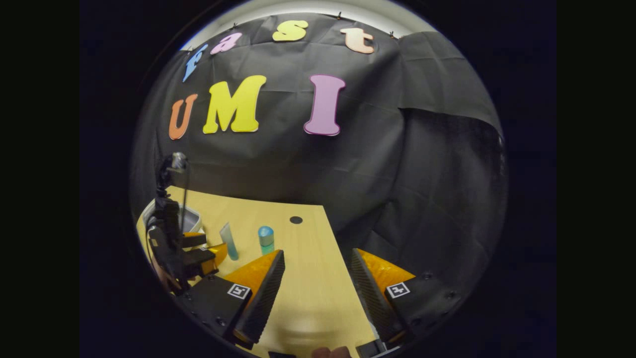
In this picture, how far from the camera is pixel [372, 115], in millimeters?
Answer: 698
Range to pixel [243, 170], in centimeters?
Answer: 69.8
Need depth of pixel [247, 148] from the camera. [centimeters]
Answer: 66.3
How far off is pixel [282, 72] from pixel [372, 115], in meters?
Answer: 0.522
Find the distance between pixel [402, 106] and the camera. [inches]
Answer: 27.9
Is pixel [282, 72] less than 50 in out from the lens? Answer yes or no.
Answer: Yes.
